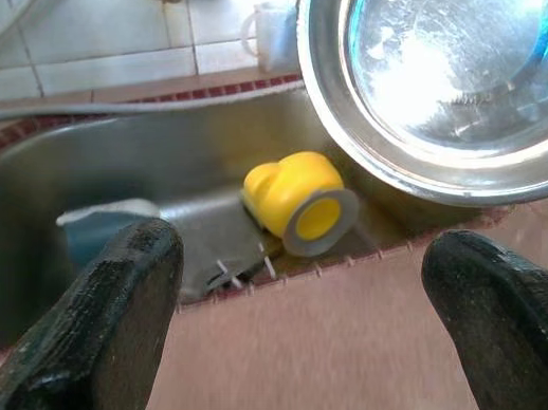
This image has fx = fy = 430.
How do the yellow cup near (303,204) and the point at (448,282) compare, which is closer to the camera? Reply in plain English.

From the camera's viewpoint, the closer of the yellow cup near (303,204) and the point at (448,282) is the point at (448,282).

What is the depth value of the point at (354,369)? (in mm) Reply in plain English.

Relative to the camera, the point at (354,369) sits at a depth of 184 mm.

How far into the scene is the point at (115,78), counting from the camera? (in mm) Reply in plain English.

The point at (115,78) appears at a camera distance of 533 mm.

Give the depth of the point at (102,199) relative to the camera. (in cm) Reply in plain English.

The camera sees the point at (102,199) at a depth of 50.2 cm.

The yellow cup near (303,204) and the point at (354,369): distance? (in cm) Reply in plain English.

Measured in 3D, the distance from the yellow cup near (303,204) to the point at (354,369) is 28.3 cm.

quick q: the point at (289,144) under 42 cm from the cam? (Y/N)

N

